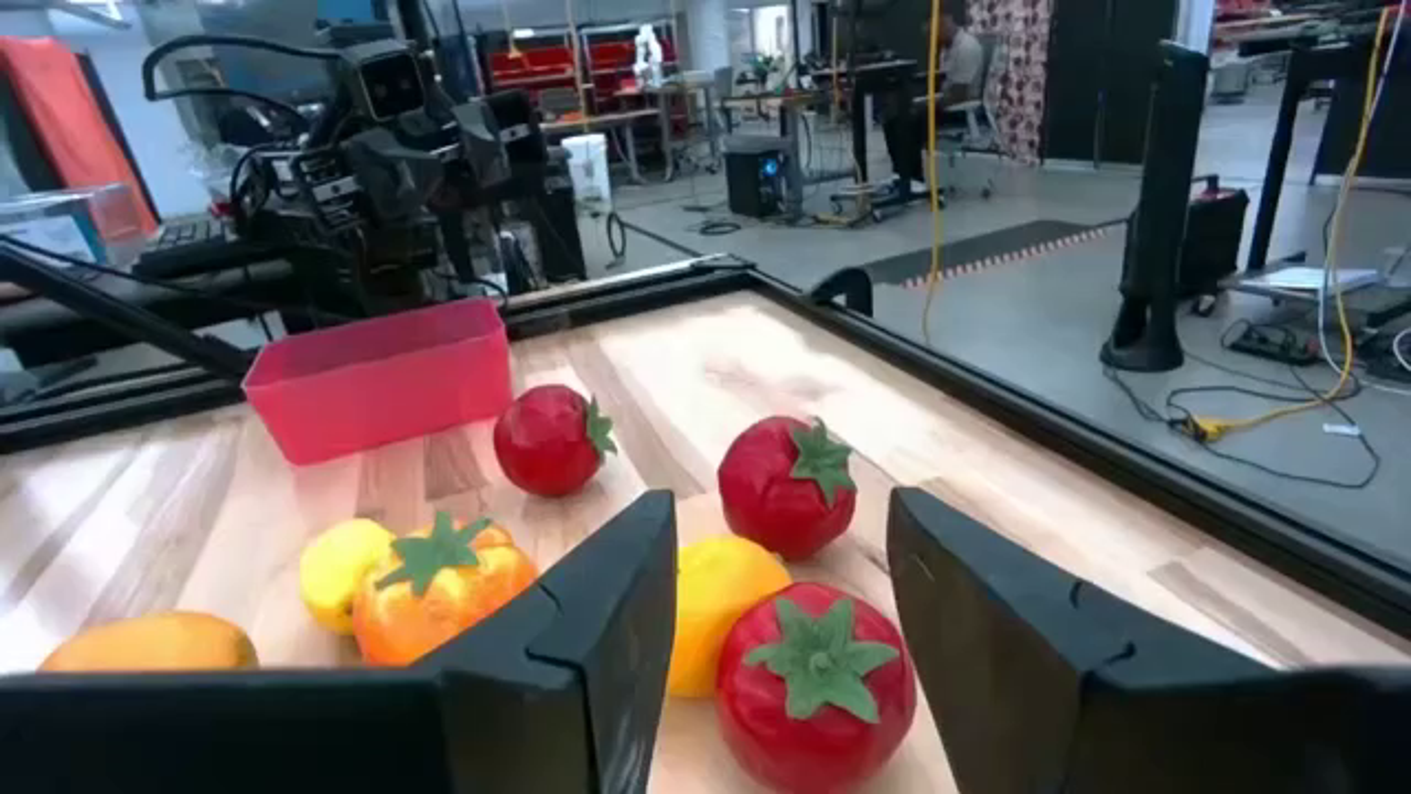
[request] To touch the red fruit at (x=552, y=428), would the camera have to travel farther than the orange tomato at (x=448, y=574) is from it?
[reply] Yes
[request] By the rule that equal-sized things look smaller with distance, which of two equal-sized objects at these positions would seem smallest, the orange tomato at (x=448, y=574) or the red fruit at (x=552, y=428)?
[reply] The red fruit
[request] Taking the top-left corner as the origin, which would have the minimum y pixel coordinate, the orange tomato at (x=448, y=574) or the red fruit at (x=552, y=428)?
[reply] The red fruit
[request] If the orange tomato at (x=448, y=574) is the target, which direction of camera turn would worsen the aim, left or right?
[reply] Right
